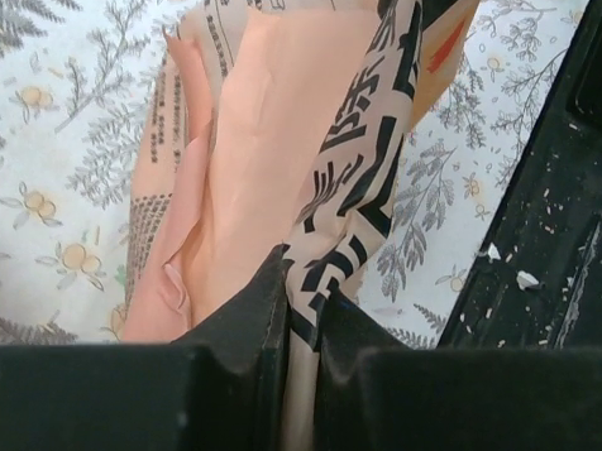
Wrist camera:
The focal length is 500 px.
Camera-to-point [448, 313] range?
29.4 centimetres
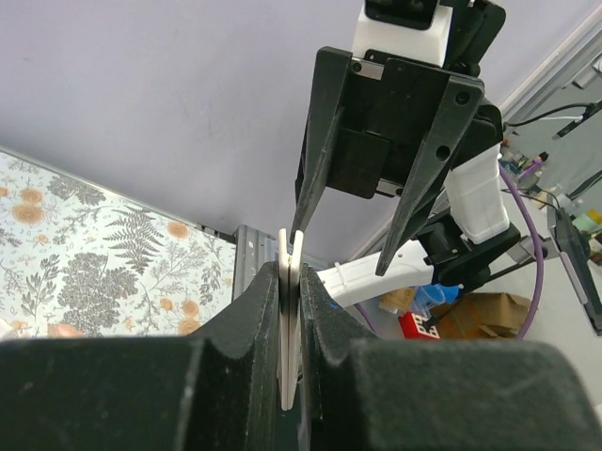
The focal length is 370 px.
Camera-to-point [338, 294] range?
51.0 centimetres
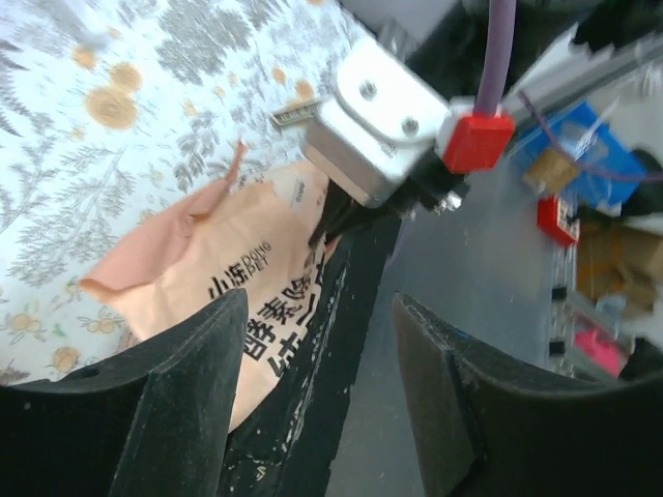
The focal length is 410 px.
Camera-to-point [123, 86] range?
40.7 centimetres
